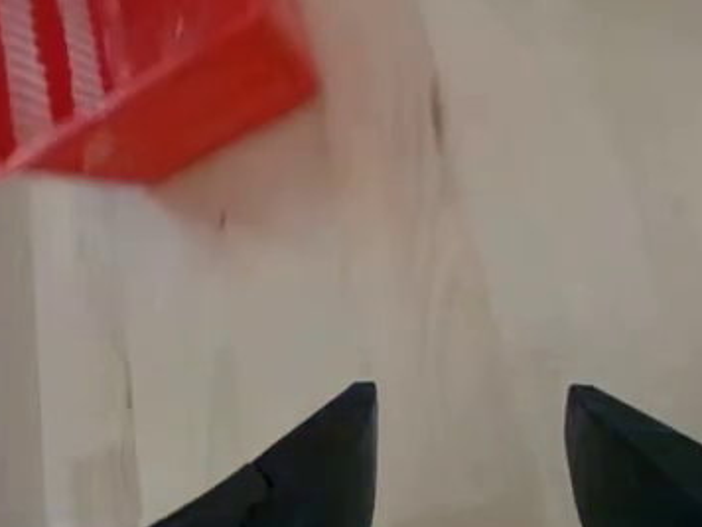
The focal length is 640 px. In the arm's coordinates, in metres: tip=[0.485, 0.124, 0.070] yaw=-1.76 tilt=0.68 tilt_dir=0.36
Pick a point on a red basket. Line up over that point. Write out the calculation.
Red basket: at (137, 56)
Spot straight below the gripper: (562, 424)
Offset right in the image ≈ -0.168 m
Offset up in the image ≈ 0.151 m
Image right, in the arm's axes = (cos(yaw), sin(yaw)) = (cos(-1.76), sin(-1.76)) = (-0.188, -0.982)
Image up, in the arm's axes = (-sin(yaw), cos(yaw)) = (0.982, -0.188)
Move = offset right × image right + offset up × image up = -0.168 × (-0.188, -0.982) + 0.151 × (0.982, -0.188) = (0.180, 0.137) m
Goal = tip + move = (0.485, 0.124) + (0.180, 0.137) = (0.665, 0.261) m
Distance to move = √(0.180² + 0.137²) = 0.226 m
Already lined up (within 0.02 m)? 0.226 ≥ 0.02, so no
